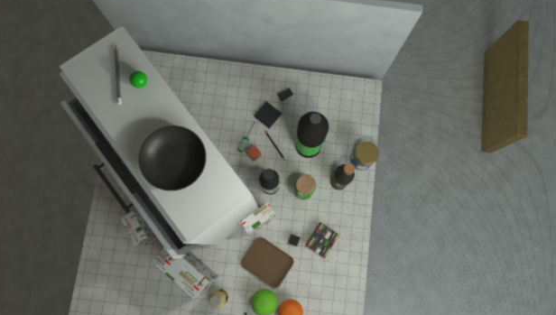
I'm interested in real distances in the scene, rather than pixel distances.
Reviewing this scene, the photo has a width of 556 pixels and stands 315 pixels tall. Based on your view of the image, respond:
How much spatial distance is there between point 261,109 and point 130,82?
532 millimetres

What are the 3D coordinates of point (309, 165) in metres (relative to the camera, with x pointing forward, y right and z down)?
(1.471, 0.103, 0.027)

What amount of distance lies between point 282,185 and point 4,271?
165.7 cm

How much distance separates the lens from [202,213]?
1002mm

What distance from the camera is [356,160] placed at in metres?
1.38

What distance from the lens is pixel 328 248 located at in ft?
4.56

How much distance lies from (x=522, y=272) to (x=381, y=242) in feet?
2.47

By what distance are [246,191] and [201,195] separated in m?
0.10

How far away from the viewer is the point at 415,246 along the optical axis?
229.2cm

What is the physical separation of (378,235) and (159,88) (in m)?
1.58

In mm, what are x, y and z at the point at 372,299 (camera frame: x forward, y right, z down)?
(2242, 478, 718)

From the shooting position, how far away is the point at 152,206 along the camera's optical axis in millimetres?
1205

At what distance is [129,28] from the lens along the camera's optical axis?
1.47 metres

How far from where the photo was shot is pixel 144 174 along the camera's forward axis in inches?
38.93

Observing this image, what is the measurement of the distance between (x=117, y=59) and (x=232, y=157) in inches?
20.45

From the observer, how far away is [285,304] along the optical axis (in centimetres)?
132.8

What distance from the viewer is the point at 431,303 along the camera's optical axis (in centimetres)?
223.5

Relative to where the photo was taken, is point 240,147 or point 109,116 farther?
point 240,147

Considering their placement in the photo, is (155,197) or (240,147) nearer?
(155,197)

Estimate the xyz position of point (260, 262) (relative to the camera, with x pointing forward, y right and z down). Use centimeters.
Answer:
(140.7, -5.4, 32.8)
